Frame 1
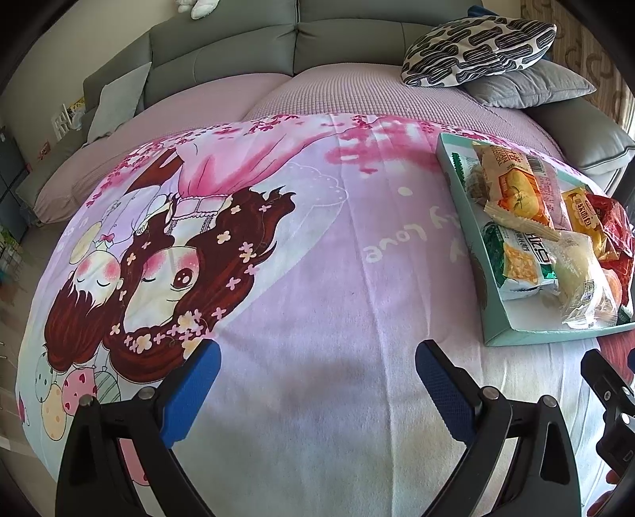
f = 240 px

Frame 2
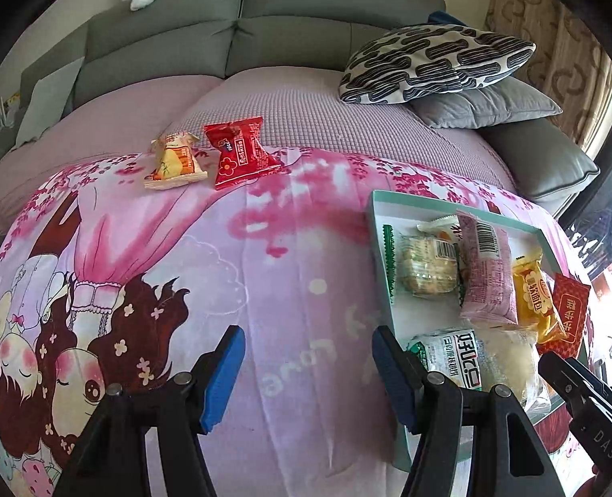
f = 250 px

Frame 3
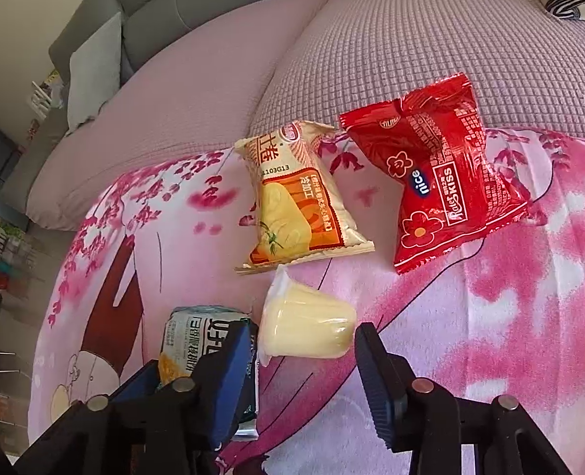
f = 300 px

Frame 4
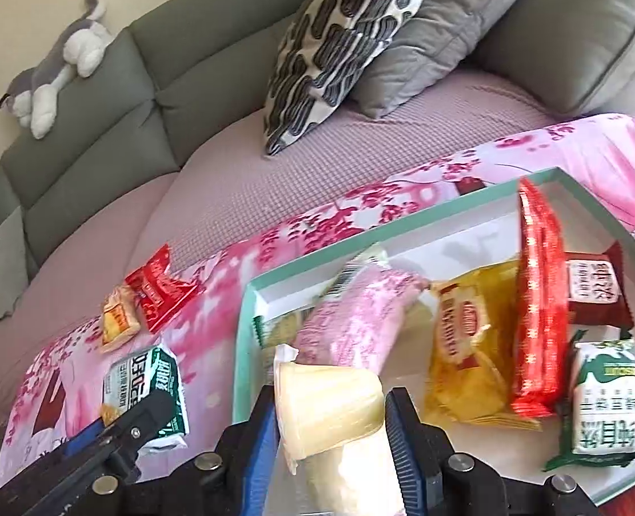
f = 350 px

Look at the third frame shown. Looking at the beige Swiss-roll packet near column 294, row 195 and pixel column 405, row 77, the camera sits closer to the beige Swiss-roll packet near column 294, row 195.
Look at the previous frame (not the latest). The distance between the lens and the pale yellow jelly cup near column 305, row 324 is 11.7 centimetres.
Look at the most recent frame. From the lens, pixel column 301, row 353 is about 18.0 centimetres away.
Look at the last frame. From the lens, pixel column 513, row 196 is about 25.8 centimetres away.
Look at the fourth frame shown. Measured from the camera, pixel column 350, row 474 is 11.5 centimetres away.
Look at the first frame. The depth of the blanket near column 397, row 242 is 17.4 centimetres.
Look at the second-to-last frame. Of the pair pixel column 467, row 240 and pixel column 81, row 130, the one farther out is pixel column 81, row 130.
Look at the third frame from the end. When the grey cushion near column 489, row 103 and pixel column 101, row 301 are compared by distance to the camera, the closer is pixel column 101, row 301.
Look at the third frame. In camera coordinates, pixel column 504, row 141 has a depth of 13.6 centimetres.
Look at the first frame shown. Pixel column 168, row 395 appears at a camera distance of 6.6 centimetres.
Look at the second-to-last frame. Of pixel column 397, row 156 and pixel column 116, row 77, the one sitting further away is pixel column 116, row 77.
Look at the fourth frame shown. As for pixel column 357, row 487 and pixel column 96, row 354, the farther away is pixel column 96, row 354.
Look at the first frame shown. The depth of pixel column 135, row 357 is 14.2 centimetres.
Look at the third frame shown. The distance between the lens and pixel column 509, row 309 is 10.2 centimetres.
